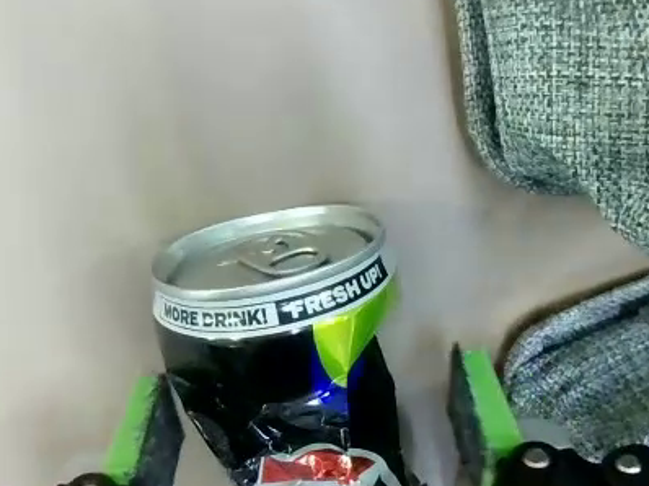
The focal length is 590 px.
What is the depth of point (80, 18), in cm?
13.7
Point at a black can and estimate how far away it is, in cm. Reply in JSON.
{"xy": [282, 400], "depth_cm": 11.7}
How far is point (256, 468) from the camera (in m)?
0.128
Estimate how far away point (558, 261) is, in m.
0.171
